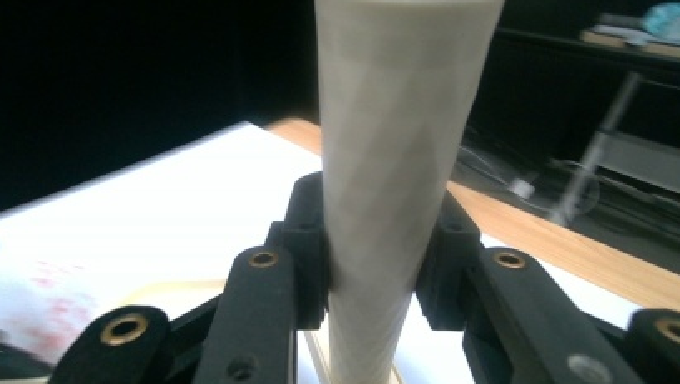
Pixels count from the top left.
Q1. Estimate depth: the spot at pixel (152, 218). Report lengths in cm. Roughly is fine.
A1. 36 centimeters.

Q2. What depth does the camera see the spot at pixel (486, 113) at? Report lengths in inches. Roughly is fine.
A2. 71 inches.

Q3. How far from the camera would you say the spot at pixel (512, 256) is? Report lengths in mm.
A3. 73 millimeters.

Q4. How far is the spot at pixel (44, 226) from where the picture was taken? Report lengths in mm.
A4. 342 millimeters.

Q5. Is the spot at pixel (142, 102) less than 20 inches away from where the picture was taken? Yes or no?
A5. No.

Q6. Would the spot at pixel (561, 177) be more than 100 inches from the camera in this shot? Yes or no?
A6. No.

